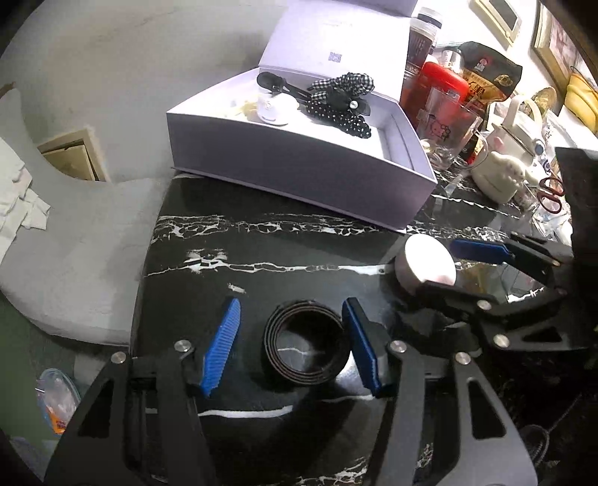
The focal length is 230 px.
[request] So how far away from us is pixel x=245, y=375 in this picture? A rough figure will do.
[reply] 106 mm.
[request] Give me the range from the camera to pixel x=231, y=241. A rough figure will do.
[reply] 157 mm.
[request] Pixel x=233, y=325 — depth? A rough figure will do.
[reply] 103 mm.
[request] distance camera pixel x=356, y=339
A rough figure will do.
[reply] 90 mm.
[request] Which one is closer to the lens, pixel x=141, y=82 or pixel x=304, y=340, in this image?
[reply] Pixel x=304, y=340.
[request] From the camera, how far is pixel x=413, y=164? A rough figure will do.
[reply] 191 mm.
